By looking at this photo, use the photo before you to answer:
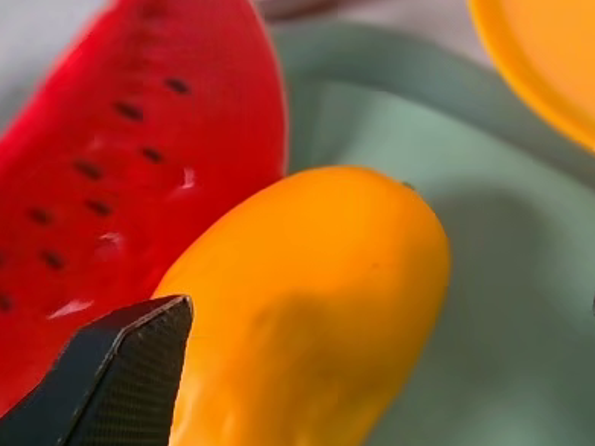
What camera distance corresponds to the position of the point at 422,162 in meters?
0.169

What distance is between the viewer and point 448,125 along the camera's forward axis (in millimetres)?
170

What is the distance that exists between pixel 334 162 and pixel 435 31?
0.051 meters

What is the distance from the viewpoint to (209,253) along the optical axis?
0.419 ft

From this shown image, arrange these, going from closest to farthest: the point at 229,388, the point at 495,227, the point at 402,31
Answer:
the point at 229,388, the point at 495,227, the point at 402,31

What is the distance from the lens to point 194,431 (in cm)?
11.2

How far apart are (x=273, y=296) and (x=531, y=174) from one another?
0.077 m

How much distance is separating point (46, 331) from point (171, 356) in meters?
0.074

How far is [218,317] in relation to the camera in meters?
0.118

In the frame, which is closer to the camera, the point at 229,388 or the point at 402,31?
the point at 229,388

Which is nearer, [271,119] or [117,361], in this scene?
[117,361]

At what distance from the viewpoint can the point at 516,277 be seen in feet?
0.466

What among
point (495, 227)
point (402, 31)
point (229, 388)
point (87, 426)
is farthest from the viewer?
point (402, 31)

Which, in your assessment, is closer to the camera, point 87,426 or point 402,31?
point 87,426

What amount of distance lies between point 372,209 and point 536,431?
60mm

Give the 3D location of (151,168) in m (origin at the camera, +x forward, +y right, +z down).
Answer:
(0.160, -0.038, -0.014)

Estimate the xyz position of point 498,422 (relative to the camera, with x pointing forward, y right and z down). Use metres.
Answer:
(0.129, 0.045, 0.045)

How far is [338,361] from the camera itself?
0.118 m

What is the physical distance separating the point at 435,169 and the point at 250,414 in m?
0.088

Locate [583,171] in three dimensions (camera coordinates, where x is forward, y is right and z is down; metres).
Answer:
(0.146, 0.071, -0.013)

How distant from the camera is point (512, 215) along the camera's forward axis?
149 mm

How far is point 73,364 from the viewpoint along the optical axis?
71mm

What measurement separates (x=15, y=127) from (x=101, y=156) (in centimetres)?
2.0
